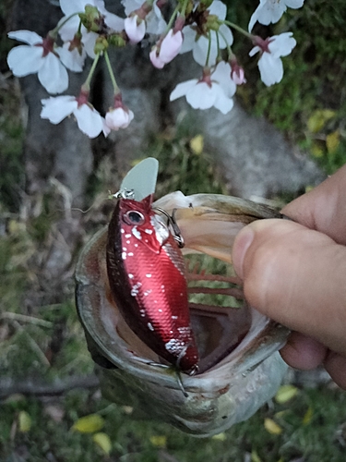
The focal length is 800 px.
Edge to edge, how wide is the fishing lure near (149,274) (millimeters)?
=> 22
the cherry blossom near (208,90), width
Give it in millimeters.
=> 26
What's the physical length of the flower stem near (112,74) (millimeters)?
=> 15
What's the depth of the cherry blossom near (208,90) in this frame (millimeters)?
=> 309
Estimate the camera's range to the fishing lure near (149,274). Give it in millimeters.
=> 233
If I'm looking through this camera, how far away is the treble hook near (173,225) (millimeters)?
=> 246
